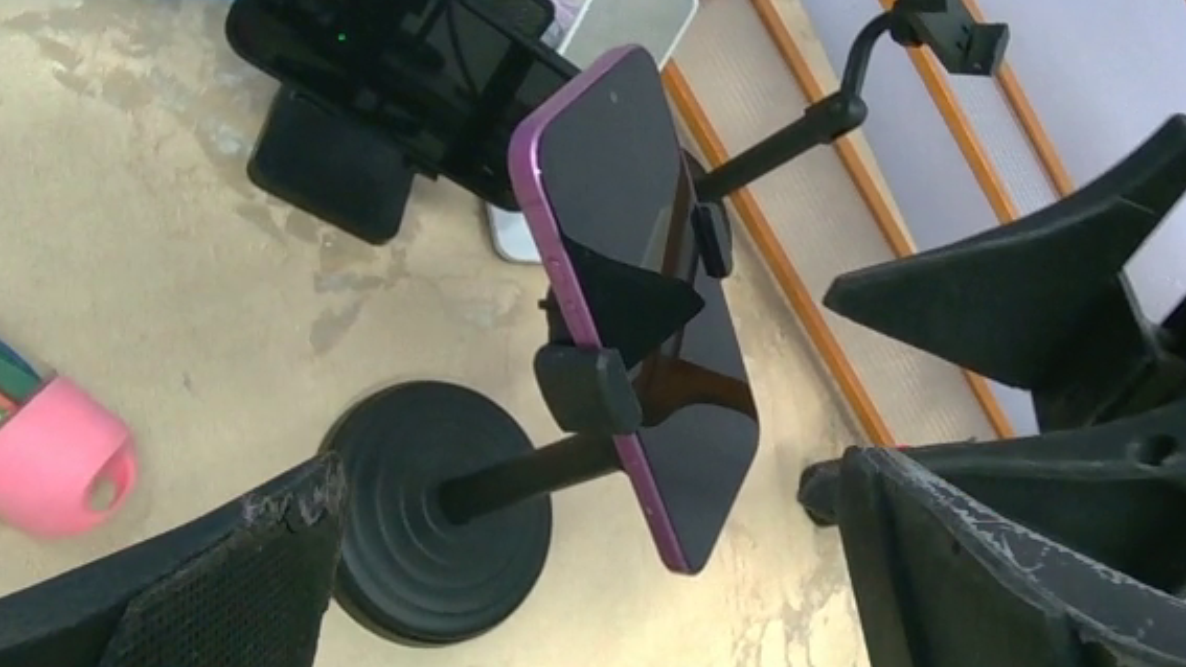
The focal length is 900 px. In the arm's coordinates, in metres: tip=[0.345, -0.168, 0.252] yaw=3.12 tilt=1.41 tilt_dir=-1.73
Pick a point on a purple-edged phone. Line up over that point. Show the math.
Purple-edged phone: pixel (597, 162)
Where the gripper would land: (167, 654)
Error right in the picture: about 0.015 m
Error up in the picture: about 0.090 m
Picture right, in the arm's axes = (cos(yaw), sin(yaw)) = (cos(3.12), sin(3.12)) = (-1.000, 0.022)
Picture up, in the arm's axes = (-sin(yaw), cos(yaw)) = (-0.022, -1.000)
Move = error right * picture right + error up * picture up = 0.015 * (-1.000, 0.022) + 0.090 * (-0.022, -1.000) = (-0.017, -0.090) m
Target = tip + move = (0.345, -0.168) + (-0.017, -0.090) = (0.328, -0.258) m
Length of the move = sqrt((-0.017)^2 + (-0.090)^2) = 0.092 m
Lined up already (within 0.02 m)? 0.092 >= 0.02, so no
